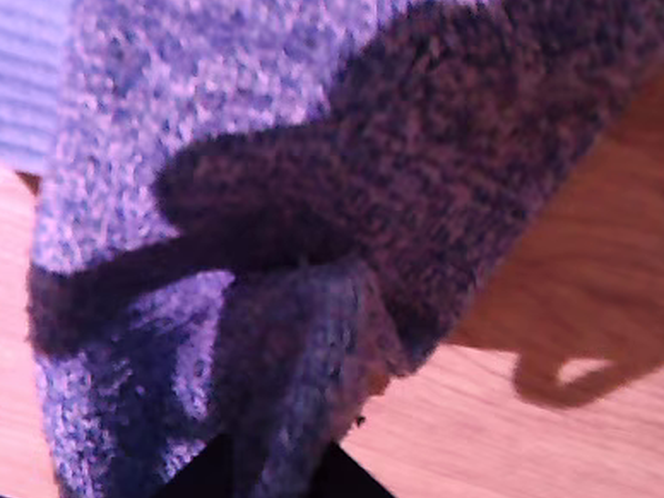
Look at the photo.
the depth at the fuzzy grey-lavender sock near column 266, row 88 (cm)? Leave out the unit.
13.1
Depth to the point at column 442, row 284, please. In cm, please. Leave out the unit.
14.6
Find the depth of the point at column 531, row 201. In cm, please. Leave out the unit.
14.4
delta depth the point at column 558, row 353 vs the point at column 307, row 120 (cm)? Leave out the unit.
4.1
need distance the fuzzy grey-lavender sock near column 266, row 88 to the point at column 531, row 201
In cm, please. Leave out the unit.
5.2
